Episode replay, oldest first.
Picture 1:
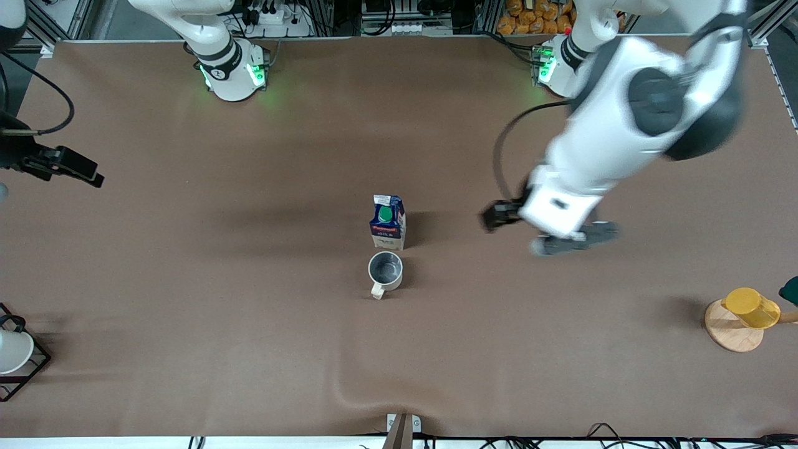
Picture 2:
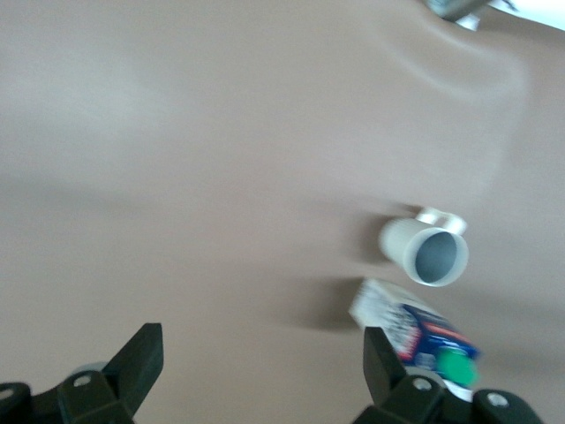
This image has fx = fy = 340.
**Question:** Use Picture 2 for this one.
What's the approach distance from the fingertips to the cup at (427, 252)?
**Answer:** The cup at (427, 252) is 374 mm ahead.

